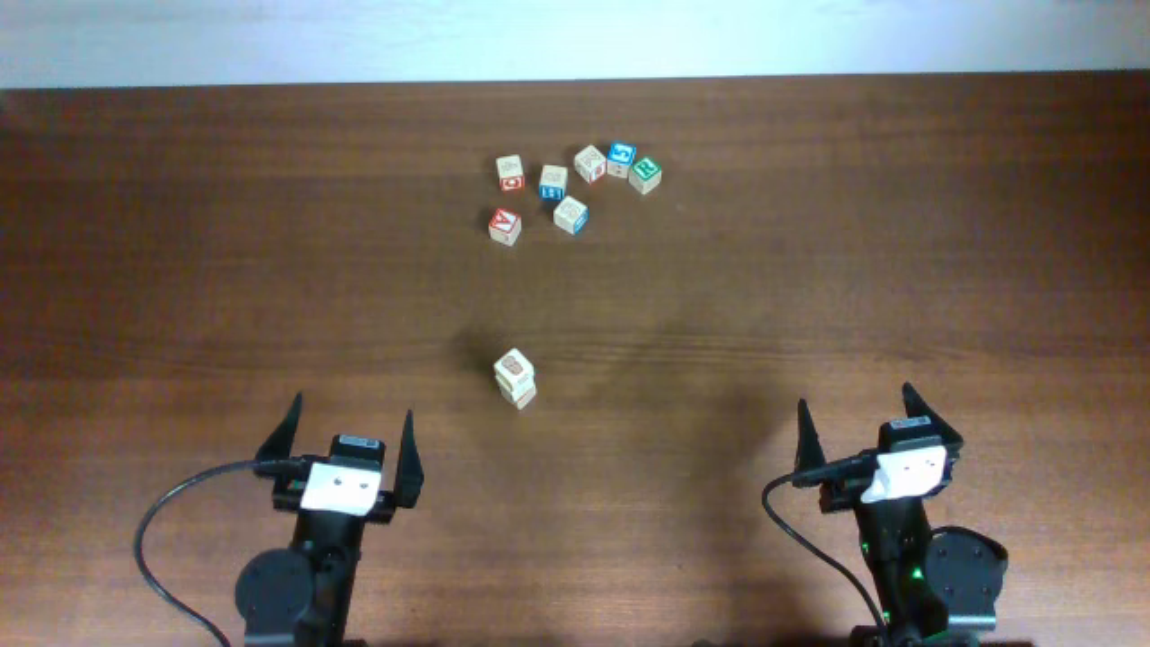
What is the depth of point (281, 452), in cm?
68.9
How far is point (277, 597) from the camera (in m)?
0.586
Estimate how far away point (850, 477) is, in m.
0.701
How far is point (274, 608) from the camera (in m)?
0.583
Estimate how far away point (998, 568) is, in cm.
59.8
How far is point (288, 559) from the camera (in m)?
0.598
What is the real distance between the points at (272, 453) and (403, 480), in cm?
11.1
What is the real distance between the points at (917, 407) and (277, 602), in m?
0.557
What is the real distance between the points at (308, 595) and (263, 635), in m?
0.038
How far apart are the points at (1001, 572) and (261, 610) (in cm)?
53.4
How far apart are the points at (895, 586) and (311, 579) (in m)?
0.459
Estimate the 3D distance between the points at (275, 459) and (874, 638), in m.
0.512
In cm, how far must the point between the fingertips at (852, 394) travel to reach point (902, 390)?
4.7
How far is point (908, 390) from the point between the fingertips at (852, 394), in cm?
4.9
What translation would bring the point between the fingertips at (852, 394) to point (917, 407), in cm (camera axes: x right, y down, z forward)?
4.9, 0.9, -2.9
